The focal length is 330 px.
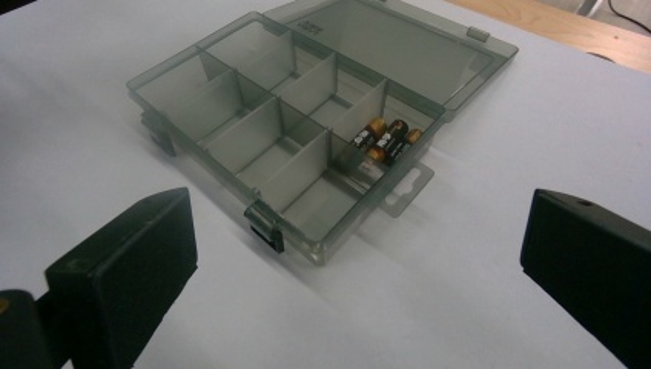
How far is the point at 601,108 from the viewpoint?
27.2 cm

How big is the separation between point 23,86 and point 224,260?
27.8 centimetres

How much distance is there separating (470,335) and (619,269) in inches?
5.45

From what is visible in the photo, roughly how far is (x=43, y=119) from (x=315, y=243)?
11.03 inches

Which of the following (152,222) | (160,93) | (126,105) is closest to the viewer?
(152,222)

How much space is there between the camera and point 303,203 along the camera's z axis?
0.762 ft

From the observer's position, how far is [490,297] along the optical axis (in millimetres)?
195

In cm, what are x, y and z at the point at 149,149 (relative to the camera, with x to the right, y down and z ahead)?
(-14.0, -2.7, 26.6)

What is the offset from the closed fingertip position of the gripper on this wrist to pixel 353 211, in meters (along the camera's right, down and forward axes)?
(0.007, 0.008, 0.071)

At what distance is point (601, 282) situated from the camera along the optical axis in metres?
0.069

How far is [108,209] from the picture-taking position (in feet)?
0.776

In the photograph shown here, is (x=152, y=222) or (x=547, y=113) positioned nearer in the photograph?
(x=152, y=222)

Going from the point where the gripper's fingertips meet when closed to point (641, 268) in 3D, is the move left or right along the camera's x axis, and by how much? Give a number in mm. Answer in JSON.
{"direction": "right", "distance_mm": 51}

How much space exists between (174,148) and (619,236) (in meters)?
0.254

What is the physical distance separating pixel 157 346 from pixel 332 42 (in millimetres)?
289

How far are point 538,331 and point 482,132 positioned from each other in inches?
5.72

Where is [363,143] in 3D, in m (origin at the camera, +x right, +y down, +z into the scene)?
(0.028, -0.029, 0.243)

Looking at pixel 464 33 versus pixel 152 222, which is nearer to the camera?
pixel 152 222

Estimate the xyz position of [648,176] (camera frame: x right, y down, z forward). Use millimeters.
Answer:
(230, -6, 236)

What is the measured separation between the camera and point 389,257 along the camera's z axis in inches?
8.29

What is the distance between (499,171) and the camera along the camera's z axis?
0.243 meters

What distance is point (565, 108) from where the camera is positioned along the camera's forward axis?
27.4 centimetres

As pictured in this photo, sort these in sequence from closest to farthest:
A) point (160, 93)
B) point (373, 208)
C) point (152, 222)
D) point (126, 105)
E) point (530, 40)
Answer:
point (152, 222) < point (373, 208) < point (160, 93) < point (126, 105) < point (530, 40)

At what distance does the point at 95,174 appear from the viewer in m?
0.254

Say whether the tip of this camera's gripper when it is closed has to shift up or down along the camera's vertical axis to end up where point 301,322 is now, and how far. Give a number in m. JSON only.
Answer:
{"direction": "down", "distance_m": 0.073}

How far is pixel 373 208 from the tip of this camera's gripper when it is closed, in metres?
0.118
